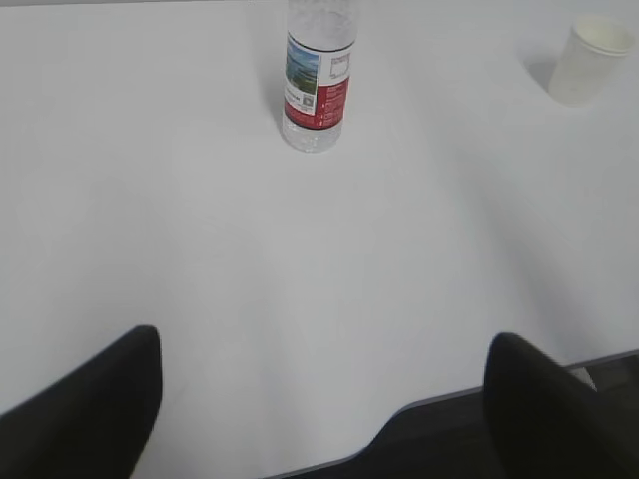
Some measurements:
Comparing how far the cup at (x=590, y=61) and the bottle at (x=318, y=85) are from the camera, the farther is the cup.
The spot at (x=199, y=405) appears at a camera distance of 34.0 centimetres.
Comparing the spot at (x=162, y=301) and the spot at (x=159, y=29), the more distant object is the spot at (x=159, y=29).
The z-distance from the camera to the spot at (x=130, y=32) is 60.9 centimetres.
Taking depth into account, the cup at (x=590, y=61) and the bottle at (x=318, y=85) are 33.2 centimetres apart.
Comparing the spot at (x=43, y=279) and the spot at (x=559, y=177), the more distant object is the spot at (x=559, y=177).
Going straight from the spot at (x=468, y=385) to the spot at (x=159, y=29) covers 54.5 centimetres.
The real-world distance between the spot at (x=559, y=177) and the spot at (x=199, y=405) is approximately 41.7 centimetres.
